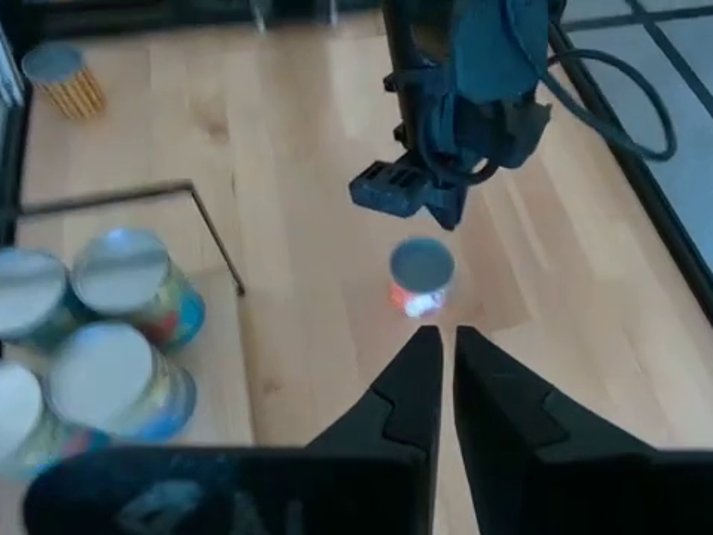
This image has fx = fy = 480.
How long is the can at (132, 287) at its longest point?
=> around 4.4 inches
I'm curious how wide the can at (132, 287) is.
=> around 2.1 inches
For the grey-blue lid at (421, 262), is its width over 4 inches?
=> no
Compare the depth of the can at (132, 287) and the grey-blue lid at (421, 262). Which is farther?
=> the grey-blue lid
